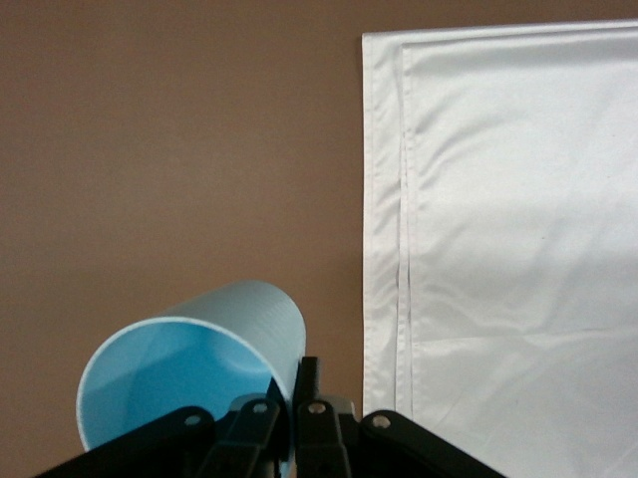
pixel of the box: Not in this picture.
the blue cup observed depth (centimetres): 19.4
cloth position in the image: [518, 250]
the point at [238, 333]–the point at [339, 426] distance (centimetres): 4.3
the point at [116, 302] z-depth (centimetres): 49.7
